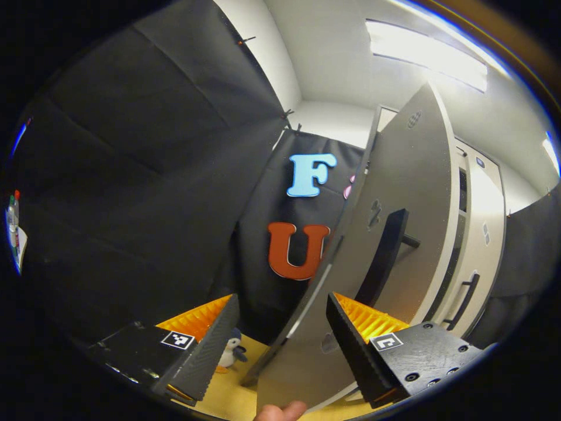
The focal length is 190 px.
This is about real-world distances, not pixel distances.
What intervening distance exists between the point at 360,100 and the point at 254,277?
2.72 meters

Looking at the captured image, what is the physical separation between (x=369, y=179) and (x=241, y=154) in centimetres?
80.1

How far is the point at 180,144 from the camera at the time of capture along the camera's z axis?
2.130ft

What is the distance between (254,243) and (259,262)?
124mm

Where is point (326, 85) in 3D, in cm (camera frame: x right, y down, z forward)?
(60.1, -196.0, 198.4)

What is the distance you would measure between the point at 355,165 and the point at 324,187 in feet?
1.00

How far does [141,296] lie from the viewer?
57.2cm

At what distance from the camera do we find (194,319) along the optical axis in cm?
9.6

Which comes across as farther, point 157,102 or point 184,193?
point 184,193

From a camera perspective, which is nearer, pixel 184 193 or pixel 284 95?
pixel 184 193

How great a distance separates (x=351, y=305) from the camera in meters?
0.12

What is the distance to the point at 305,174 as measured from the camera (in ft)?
3.92

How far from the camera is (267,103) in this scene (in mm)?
1057

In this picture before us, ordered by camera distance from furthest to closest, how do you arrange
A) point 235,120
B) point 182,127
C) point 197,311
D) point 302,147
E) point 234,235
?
1. point 302,147
2. point 234,235
3. point 235,120
4. point 182,127
5. point 197,311

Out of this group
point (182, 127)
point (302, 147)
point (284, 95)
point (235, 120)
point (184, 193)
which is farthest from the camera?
point (284, 95)

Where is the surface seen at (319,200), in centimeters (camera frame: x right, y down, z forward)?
(23.9, -6.7, 113.5)

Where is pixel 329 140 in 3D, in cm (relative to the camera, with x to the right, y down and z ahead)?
(36.8, -61.9, 133.3)

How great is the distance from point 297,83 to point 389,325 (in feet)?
9.83

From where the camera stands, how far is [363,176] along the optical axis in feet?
1.43

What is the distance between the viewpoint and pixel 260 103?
38.94 inches

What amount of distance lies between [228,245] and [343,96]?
2592mm

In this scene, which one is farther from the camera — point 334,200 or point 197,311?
point 334,200

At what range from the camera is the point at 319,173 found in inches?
46.88
